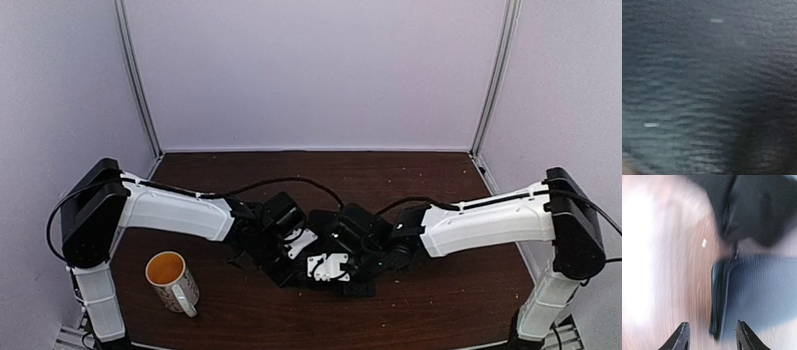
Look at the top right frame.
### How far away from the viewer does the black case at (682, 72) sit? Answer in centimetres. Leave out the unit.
9.7

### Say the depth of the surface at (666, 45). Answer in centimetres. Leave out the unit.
9.7

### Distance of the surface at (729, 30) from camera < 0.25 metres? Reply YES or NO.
YES.

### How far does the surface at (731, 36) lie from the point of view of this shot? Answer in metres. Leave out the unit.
0.103

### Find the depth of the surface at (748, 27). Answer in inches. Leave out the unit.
4.2

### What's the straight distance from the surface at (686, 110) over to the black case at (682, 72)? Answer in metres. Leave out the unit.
0.015

